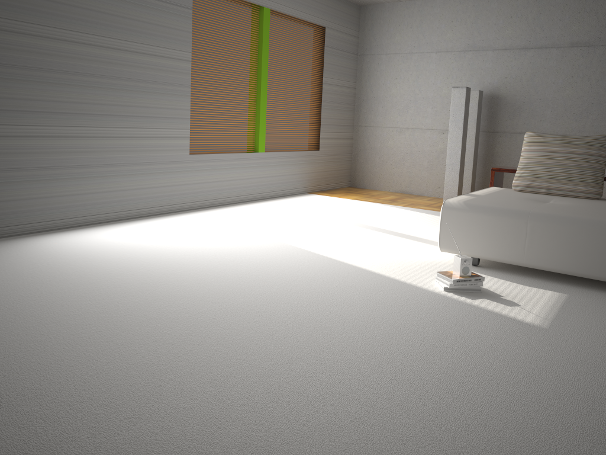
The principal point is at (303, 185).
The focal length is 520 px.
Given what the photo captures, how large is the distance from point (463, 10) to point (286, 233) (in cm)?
497

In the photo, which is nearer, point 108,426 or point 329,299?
point 108,426

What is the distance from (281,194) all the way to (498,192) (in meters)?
3.44

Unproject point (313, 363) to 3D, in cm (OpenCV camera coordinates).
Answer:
(5, 82, 241)

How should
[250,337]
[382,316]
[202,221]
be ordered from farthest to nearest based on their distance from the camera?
[202,221] > [382,316] > [250,337]

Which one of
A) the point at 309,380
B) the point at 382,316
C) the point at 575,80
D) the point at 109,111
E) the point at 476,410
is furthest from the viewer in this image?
the point at 575,80

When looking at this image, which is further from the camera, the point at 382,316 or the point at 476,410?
the point at 382,316

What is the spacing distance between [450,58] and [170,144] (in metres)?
4.70

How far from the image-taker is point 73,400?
2.01 metres

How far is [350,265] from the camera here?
4.13 meters

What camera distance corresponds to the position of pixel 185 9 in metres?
5.85

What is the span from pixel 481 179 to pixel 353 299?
538 cm

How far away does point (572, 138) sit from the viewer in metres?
5.11

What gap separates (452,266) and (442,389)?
2.12 metres

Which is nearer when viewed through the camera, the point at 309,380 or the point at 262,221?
the point at 309,380

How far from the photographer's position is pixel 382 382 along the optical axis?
226 cm

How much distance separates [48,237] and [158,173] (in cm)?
149

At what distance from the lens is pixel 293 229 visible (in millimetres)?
5402

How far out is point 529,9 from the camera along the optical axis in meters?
7.49

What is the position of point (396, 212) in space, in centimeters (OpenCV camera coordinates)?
(122, 35, 680)

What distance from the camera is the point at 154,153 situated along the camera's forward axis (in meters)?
5.70

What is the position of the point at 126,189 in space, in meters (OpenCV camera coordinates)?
(-1.84, 0.04, 5.45)

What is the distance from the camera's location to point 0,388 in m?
2.07
